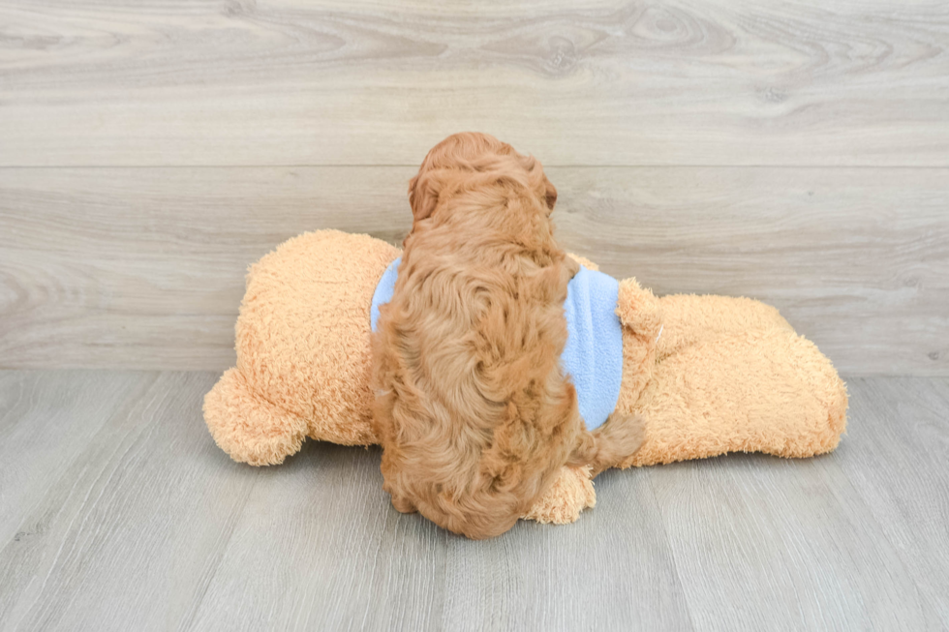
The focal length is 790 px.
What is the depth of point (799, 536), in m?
0.471
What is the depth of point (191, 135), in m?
0.568
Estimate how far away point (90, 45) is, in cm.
55.1
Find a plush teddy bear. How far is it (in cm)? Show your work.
Position in the image: (664, 371)
Opposite edges: (238, 346), (843, 395)
Size in the image = sqrt((843 - 238)^2 + (395 - 346)^2) = 607 px
Real size ≈ 40.0 cm
Depth = focal length * real size / size in the image = 790 * 40.0 / 607 = 52.1 cm
